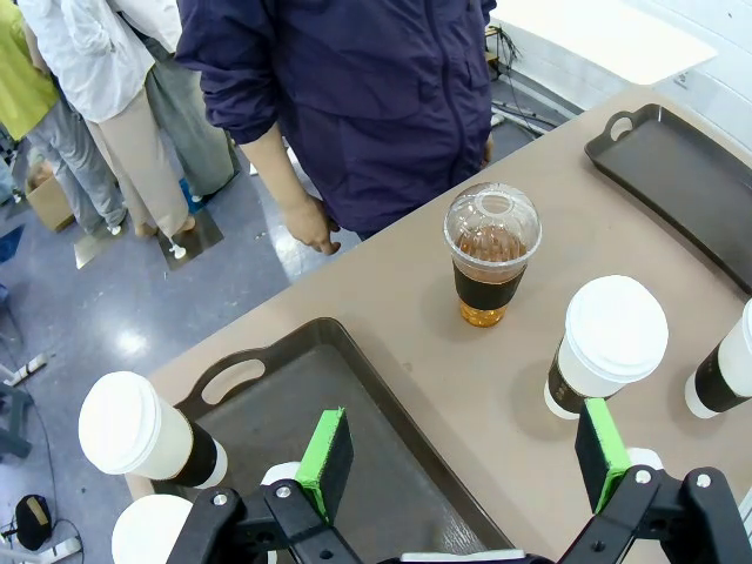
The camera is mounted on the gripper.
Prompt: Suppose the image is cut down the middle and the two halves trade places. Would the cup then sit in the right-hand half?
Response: no

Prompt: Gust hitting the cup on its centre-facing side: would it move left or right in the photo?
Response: right

